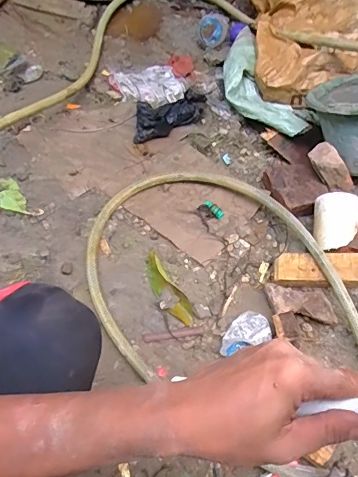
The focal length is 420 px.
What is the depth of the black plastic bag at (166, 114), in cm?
98.0
